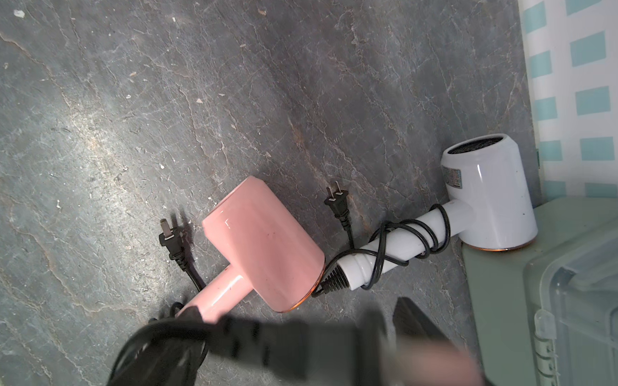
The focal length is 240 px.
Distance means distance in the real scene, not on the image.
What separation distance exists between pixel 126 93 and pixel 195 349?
24.4 cm

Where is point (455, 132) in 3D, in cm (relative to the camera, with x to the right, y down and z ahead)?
(19.1, -7.5, 32.6)

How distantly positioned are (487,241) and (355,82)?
229 millimetres

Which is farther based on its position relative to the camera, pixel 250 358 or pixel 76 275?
pixel 250 358

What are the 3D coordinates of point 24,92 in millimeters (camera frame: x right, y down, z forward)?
(-267, -88, 203)

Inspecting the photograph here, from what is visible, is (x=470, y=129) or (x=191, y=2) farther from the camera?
(x=470, y=129)

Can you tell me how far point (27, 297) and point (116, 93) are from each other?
0.704ft

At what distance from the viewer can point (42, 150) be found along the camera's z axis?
0.696 feet

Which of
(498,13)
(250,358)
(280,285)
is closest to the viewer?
(280,285)

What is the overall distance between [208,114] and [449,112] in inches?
11.77

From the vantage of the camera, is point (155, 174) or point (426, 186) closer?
point (155, 174)

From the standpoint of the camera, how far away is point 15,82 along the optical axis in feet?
0.657

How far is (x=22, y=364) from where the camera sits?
0.753 ft

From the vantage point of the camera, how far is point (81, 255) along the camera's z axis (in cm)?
23.1

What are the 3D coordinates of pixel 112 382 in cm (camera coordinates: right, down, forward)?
(-5.3, 4.8, 6.1)

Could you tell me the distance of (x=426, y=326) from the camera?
81 mm

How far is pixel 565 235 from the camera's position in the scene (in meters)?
0.279

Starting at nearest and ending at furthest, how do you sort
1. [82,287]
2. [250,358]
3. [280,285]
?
[280,285], [82,287], [250,358]

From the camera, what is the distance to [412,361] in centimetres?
8.9

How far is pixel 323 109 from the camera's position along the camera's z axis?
278mm

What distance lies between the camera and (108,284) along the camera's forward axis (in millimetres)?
242

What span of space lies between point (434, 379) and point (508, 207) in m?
0.262

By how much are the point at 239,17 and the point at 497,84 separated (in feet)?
1.114
